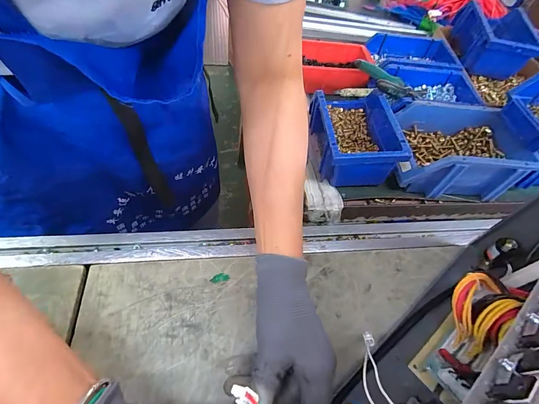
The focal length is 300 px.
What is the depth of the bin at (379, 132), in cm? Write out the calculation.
Endpoints: (309, 152), (411, 152)
Real size ≈ 15.0 cm
Apparent size = 411 - 309 = 102 px
Distance = focal length · real size / apparent size = 300 · 15.0 / 102 = 44.1 cm
